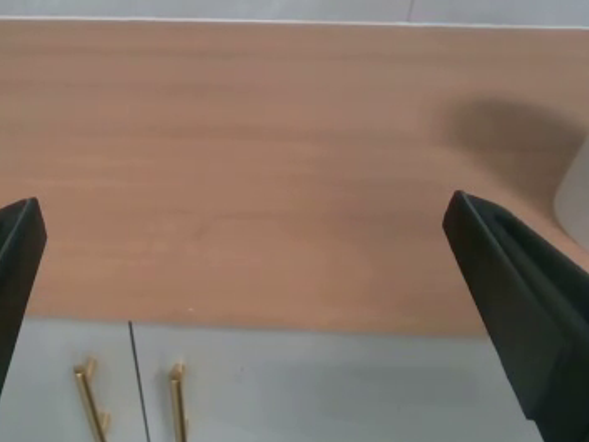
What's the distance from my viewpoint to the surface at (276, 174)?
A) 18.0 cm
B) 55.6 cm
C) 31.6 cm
B)
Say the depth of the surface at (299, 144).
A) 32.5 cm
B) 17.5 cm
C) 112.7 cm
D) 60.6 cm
D)
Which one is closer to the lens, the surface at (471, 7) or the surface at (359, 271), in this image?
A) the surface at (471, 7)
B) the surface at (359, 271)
B)
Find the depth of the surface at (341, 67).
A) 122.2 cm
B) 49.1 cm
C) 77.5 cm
C)
